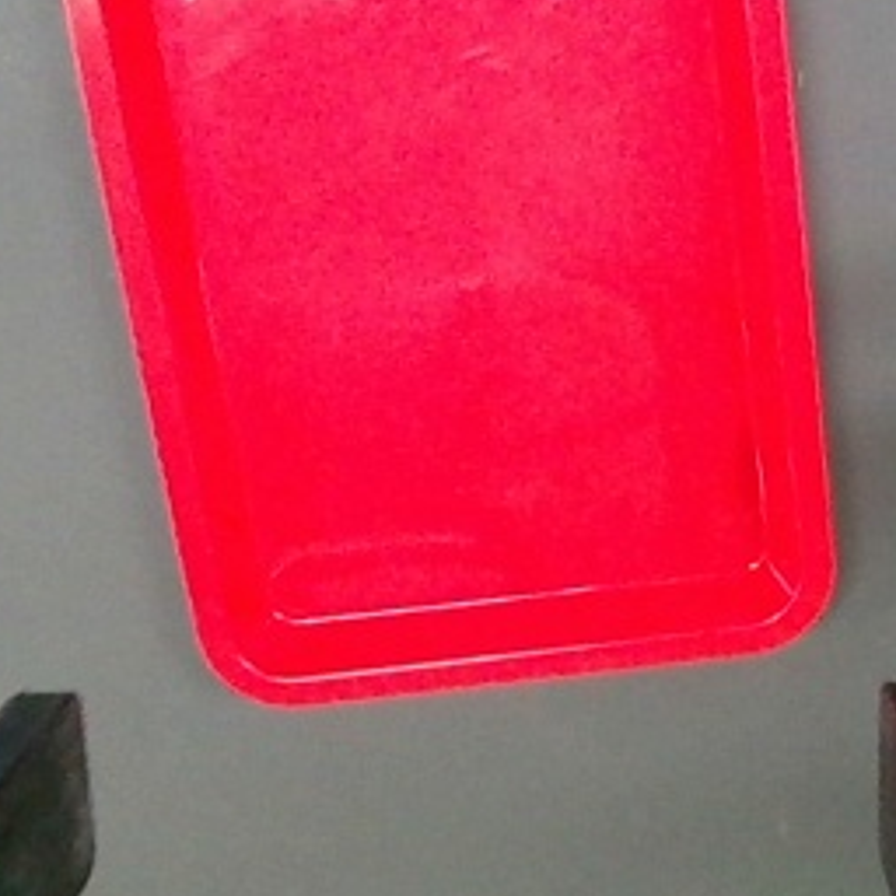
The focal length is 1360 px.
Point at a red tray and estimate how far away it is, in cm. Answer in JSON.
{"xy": [442, 124], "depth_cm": 54.0}
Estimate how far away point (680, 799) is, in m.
0.61
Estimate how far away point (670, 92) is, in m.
0.54
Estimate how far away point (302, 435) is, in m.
0.57
